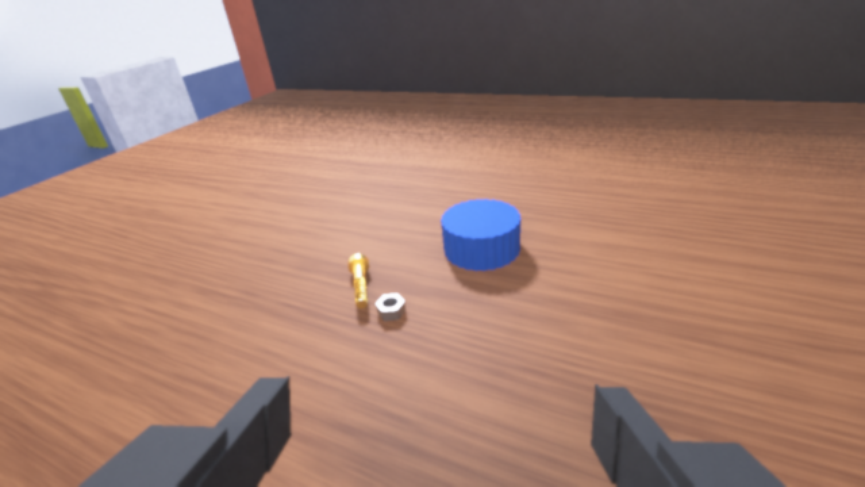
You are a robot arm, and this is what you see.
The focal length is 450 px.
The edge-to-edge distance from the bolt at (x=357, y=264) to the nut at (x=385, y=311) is 6mm.
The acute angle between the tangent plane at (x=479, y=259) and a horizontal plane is 90°.
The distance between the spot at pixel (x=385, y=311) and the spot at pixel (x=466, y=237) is 76mm.
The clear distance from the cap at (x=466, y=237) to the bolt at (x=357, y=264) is 57mm.
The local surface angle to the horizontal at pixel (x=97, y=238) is 0°.
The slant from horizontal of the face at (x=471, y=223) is 0°.
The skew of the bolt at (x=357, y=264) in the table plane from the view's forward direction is 7°.
